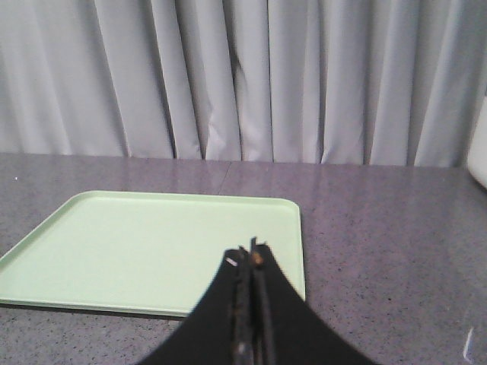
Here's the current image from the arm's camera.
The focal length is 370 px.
In this wrist-cam shot, is the light green tray seen at [153, 246] right of the fingers? Yes or no?
Answer:
no
The light green tray seen at [153, 246]: how far in front of the fingers, along the direction the hand points? Round it.
Answer:
34 cm
